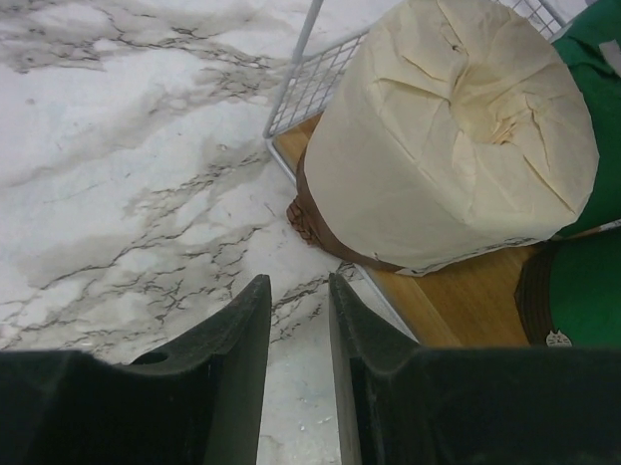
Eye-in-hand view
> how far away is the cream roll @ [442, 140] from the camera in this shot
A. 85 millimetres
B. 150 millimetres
B
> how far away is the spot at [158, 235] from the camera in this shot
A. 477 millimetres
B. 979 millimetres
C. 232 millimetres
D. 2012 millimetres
C
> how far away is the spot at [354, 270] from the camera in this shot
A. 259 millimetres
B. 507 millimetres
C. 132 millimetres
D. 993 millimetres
A
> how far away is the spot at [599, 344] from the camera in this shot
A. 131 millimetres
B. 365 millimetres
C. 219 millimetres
C
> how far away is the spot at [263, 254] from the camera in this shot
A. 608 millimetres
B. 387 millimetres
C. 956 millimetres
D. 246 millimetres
D
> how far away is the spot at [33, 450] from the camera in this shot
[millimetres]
30 millimetres
